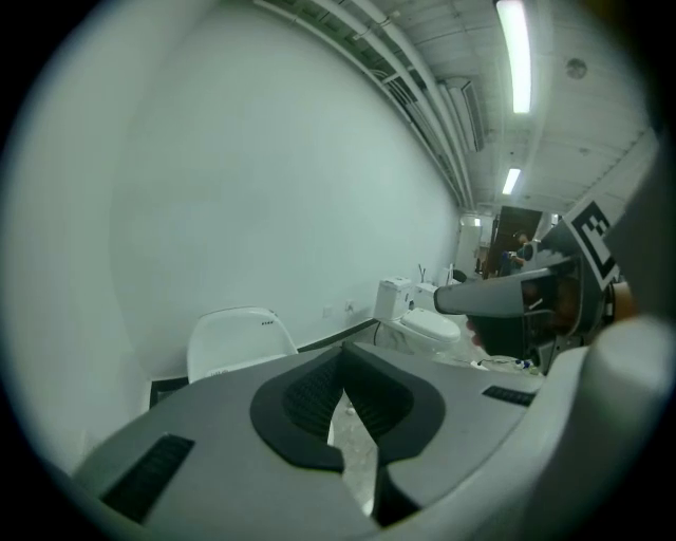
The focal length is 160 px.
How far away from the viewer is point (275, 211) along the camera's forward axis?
802 mm

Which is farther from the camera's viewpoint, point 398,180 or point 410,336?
point 398,180

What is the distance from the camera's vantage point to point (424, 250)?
2.289 meters

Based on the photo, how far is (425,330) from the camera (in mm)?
937

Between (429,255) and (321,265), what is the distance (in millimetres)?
2189

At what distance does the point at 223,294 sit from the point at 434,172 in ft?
10.233

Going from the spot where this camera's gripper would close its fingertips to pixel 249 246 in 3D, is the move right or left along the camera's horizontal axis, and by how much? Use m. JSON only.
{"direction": "left", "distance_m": 0.467}

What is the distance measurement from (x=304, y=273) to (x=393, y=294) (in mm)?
624

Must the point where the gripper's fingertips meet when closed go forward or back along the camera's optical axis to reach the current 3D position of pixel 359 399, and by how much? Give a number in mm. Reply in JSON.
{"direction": "back", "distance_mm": 28}

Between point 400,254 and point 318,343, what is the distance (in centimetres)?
132.3

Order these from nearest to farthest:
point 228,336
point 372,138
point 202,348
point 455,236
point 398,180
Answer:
point 202,348, point 228,336, point 372,138, point 398,180, point 455,236

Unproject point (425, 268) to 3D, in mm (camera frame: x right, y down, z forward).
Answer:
(1423, 11, 2471)

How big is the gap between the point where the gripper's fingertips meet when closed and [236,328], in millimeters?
561

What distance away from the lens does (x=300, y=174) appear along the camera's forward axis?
0.844 m

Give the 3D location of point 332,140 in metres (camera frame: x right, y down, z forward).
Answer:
(-0.050, -0.876, 0.916)

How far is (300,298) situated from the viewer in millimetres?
1014

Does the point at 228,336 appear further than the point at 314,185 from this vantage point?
No

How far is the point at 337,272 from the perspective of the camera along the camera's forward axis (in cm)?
118.7

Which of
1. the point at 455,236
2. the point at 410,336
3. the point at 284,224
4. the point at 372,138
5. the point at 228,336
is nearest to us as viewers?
the point at 228,336

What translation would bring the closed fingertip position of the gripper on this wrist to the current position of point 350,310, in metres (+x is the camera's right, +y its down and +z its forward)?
(0.085, 0.317, 1.268)

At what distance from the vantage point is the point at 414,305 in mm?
1808

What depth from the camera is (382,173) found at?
1326 millimetres

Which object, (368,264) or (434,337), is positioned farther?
(368,264)

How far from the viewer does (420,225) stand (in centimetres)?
207.6

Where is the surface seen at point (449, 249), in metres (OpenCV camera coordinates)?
(2.727, -0.456, 3.500)

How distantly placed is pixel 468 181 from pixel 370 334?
128.46 inches

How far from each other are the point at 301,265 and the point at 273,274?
0.187 meters
